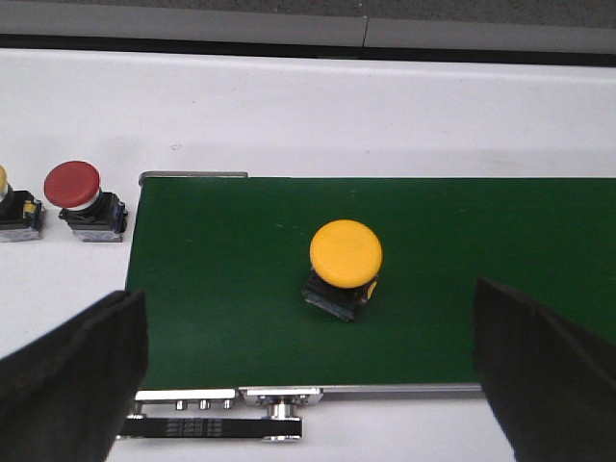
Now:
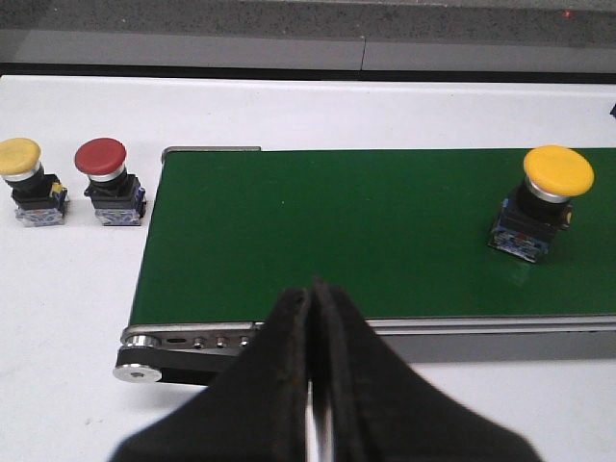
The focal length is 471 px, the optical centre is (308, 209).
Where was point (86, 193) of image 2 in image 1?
[60, 216]
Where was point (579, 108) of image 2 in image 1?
[599, 100]
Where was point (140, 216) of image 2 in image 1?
[120, 232]
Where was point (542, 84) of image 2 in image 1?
[561, 67]
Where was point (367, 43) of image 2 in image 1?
[370, 22]
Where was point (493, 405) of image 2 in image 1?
[472, 448]
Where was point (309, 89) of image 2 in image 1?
[304, 70]
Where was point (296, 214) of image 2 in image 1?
[283, 258]
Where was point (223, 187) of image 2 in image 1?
[206, 223]
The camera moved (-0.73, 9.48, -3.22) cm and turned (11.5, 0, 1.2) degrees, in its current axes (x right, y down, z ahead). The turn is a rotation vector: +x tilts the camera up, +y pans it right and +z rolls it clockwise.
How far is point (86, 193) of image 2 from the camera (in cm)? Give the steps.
In image 1: (60, 216)
Lens distortion: small
With the camera's turn undone = (60, 216) rotated by (-11.5, 0, -1.2) degrees = (55, 318)
Disparity in y = 318 - 193 = 125 px
Pixels from centre = 318 - 209 = 109 px
Depth = (focal length * move down - pixels from centre * move ahead) / disparity = (471 * 9.48 - 109 * (-3.22)) / 125 = (4465.08 - (-350.98)) / 125 = 4816.06 / 125 = 38.5 cm
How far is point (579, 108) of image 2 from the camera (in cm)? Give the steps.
In image 1: (599, 100)
Lens distortion: small
With the camera's turn undone = (599, 100) rotated by (-11.5, 0, -1.2) degrees = (590, 191)
Disparity in y = 191 - 108 = 83 px
Pixels from centre = 191 - 209 = -18 px
Depth = (focal length * move down - pixels from centre * move ahead) / disparity = (471 * 9.48 - (-18) * (-3.22)) / 83 = (4465.08 - 57.96) / 83 = 4407.12 / 83 = 53.1 cm
